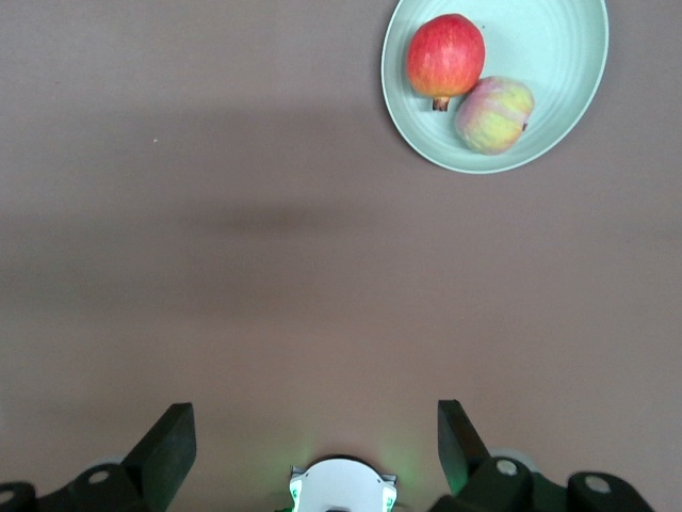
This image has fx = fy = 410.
Suppose the picture is rotated 270 degrees clockwise. Is the red fruit at (445, 52) then in the bottom or top half?
A: bottom B: top
=> B
Is the plate at (548, 45) neither right of the centre nor in the exact middle of the photo?
A: yes B: no
=> B
Suppose you trimmed away the left half of the picture. Would most of the yellow-green fruit at (491, 120) remain?
A: yes B: no
=> A
If the camera wanted to lean toward the yellow-green fruit at (491, 120), which way would it lean, left or right?
A: left B: right
=> B
